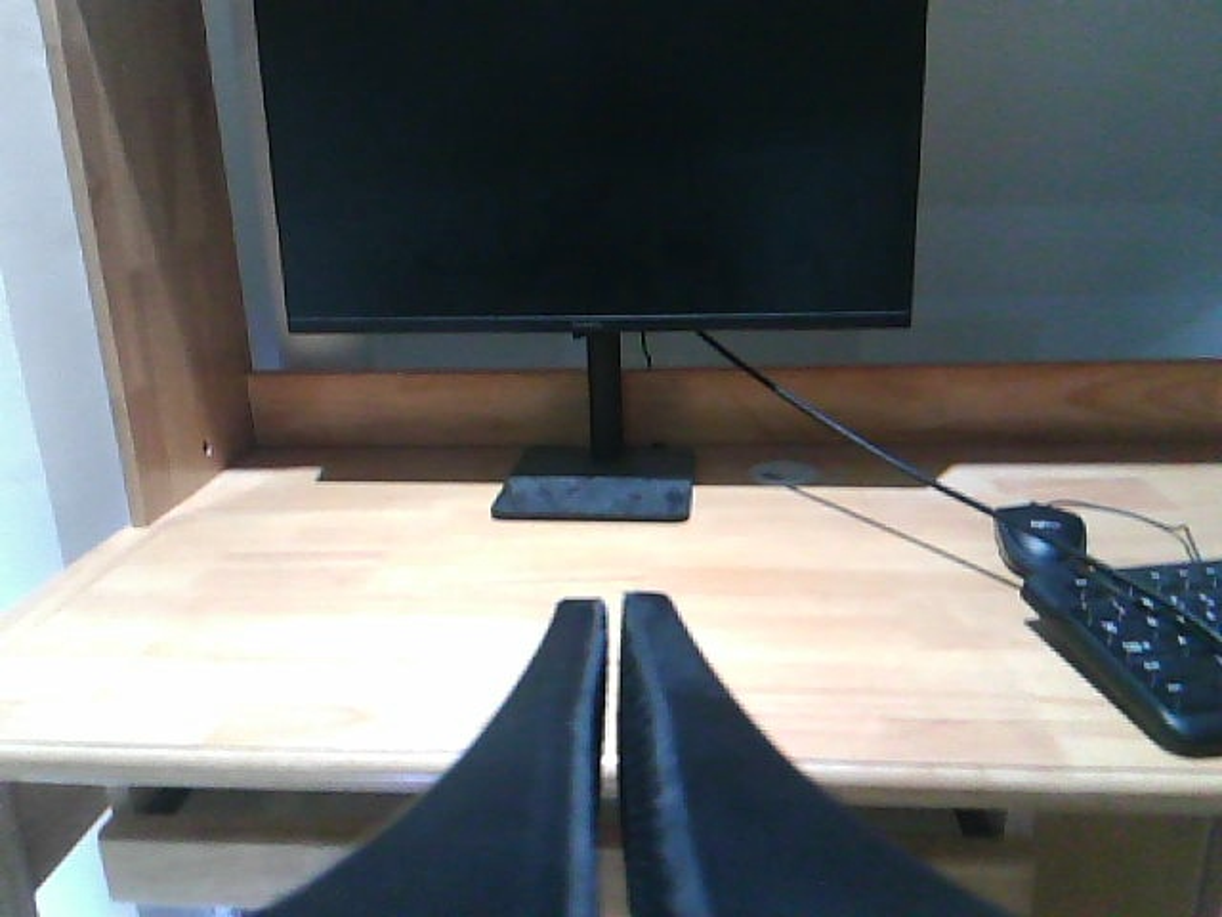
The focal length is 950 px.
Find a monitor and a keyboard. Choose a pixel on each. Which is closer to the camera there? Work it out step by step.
Monitor: pixel (594, 161), depth ≈ 78.8 cm
Keyboard: pixel (1146, 640), depth ≈ 54.5 cm
Comparison: 54.5 < 78.8
Closer: keyboard
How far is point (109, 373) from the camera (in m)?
0.78
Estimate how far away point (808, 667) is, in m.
0.58
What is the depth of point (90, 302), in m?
0.78
